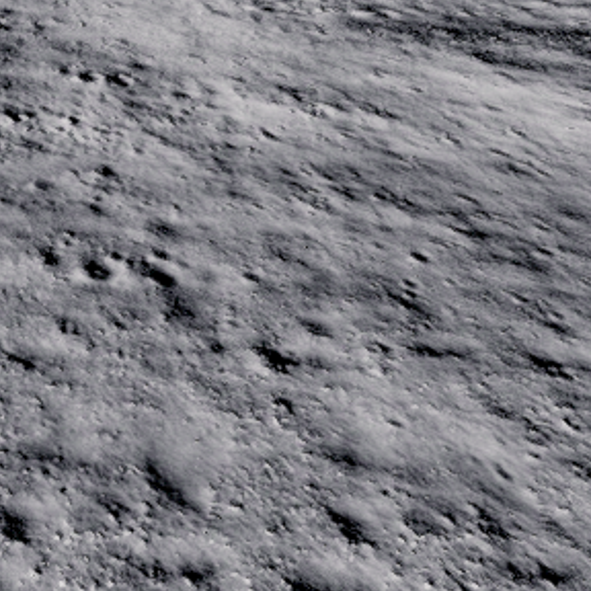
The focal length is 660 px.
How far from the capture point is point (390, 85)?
72.9ft

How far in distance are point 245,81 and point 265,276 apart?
443 inches

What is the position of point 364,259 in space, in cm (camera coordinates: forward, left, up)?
(1321, -125, 57)

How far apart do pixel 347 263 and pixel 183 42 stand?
1547 cm

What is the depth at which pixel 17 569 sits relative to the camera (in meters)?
6.71

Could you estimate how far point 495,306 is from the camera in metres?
12.2

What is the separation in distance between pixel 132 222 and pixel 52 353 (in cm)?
448

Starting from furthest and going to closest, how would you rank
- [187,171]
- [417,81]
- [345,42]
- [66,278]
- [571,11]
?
[571,11]
[345,42]
[417,81]
[187,171]
[66,278]

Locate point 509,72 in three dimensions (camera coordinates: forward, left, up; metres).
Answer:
(23.89, -6.67, 6.79)

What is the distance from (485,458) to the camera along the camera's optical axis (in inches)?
353

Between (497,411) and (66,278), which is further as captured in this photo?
(66,278)

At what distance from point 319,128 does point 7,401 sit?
12.3 m

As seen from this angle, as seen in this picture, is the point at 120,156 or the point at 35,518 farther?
the point at 120,156

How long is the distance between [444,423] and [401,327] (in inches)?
91.5

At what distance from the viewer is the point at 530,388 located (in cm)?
1033

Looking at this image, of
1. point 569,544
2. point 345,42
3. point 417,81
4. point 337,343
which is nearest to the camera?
point 569,544

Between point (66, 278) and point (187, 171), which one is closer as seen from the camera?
point (66, 278)

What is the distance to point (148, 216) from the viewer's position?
14.1 metres

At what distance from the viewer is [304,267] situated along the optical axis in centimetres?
1279

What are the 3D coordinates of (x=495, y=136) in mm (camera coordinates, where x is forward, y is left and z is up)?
(19069, -5073, 3899)

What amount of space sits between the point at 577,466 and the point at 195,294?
658 centimetres

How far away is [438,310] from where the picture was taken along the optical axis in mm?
11917

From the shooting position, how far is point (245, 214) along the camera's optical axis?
14435 millimetres
